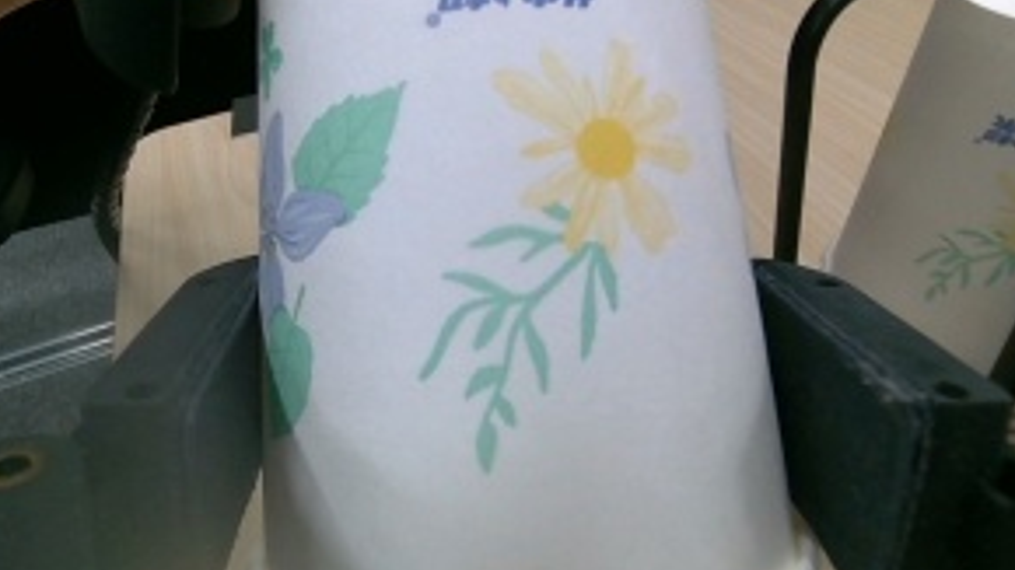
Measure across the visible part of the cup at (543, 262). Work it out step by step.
True span ~ 4.5 cm
Endpoints: (260, 262), (747, 262)
Span in pixels = 747 - 260 = 487 px
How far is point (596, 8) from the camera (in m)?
0.063
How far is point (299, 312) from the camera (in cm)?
6.7
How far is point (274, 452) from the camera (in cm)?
7.0
